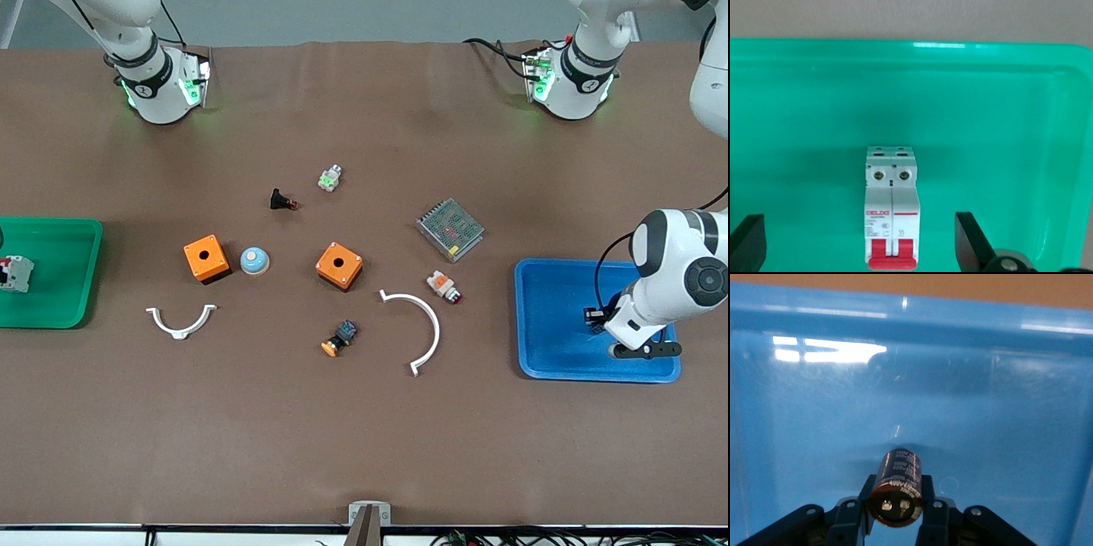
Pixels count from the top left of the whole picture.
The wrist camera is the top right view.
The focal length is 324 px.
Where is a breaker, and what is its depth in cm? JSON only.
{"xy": [893, 205], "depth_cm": 20.6}
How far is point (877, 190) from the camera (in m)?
0.221
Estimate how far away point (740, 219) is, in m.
0.281
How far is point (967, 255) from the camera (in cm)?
12.6
